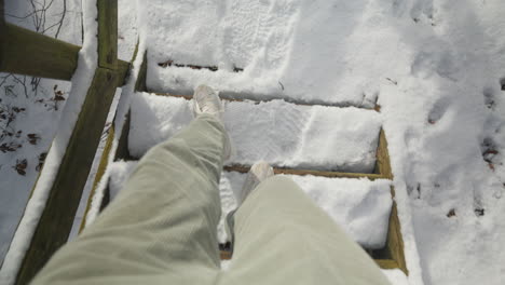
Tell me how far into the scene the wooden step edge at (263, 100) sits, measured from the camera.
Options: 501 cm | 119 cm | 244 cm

119 cm

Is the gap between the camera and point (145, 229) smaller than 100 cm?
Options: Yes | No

Yes

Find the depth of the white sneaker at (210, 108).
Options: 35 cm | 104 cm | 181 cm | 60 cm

104 cm

